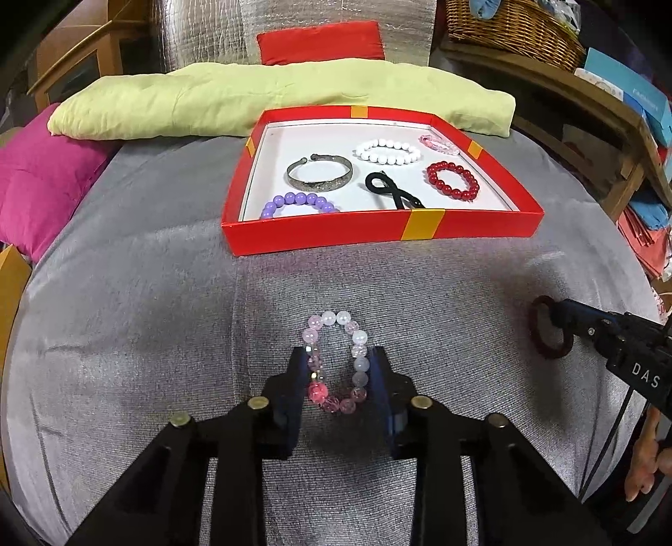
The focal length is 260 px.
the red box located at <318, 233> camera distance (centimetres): 16.5
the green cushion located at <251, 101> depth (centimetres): 27.8
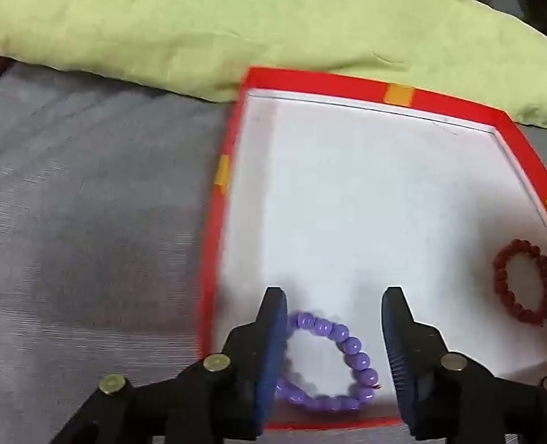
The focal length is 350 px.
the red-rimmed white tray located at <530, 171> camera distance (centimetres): 25.3
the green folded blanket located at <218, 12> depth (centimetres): 24.9
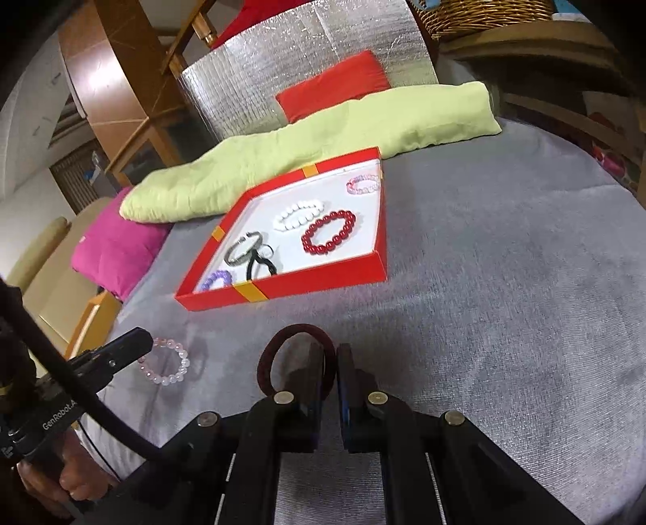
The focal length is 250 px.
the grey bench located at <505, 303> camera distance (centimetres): 13.8
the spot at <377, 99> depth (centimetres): 38.7
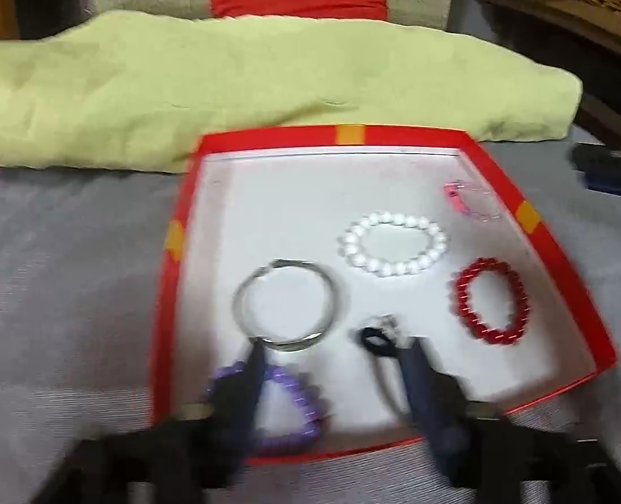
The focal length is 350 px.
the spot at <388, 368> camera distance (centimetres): 18.0
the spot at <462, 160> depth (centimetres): 31.9
